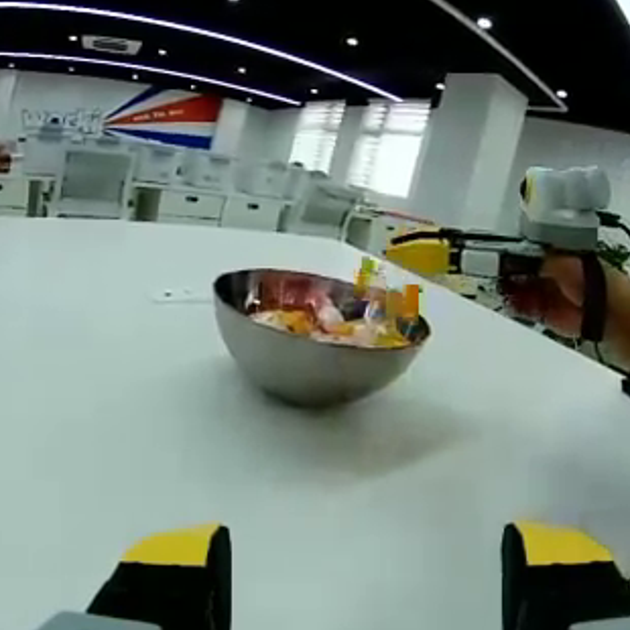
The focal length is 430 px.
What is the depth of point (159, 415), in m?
0.306
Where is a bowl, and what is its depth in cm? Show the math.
Pixel: (305, 372)
Edge pixels: (218, 321), (411, 362)
Apparent size = sqrt((411 - 218)^2 + (362 - 321)^2) = 197 px
Real size: about 15.6 cm
Distance = focal length * real size / apparent size = 430 * 15.6 / 197 = 34.1 cm
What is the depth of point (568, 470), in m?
0.371
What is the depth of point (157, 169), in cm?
208.8
